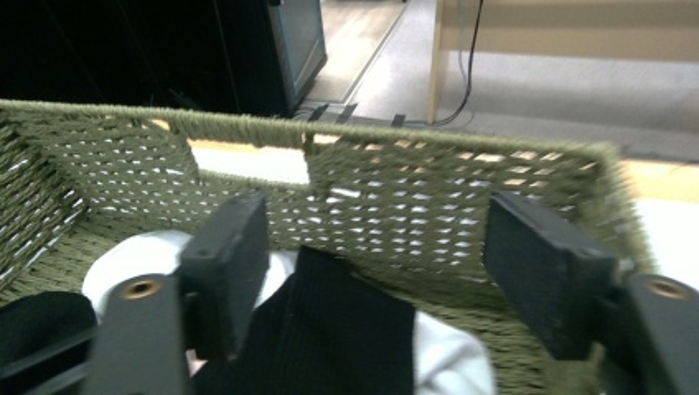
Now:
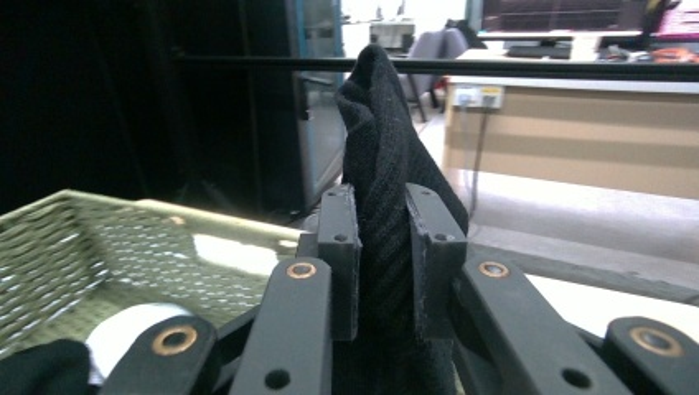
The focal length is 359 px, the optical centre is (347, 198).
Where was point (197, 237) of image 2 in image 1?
[191, 145]
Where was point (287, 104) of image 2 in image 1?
out of view
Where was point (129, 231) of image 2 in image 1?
[97, 147]
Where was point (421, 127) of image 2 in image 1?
[400, 9]
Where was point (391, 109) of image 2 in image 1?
moved
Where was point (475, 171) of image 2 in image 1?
[471, 53]
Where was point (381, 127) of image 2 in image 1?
moved
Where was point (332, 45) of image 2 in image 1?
out of view
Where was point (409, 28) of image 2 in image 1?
out of view
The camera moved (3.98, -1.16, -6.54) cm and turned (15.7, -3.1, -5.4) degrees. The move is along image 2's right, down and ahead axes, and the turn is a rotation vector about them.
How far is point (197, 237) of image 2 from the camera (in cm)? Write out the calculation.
Match in image 1: (191, 145)
Lens distortion: small
Without the rotation = (191, 145) rotated by (-15.7, 3.1, 5.4) degrees = (216, 231)
Disparity in x = 216 − 197 = 19 px
Pixels from centre = 216 − 347 = -131 px
Depth = (focal length × move right − pixels from centre × move ahead) ÷ disparity = (359 × 3.98 − (-131) × (-6.54)) ÷ 19 = (1428.82 − 856.74) ÷ 19 = 572.08 ÷ 19 = 30.1 cm
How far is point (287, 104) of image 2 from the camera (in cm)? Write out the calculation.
Match in image 1: out of view, so can't triangulate
Depth by eye ≈ 142.7 cm
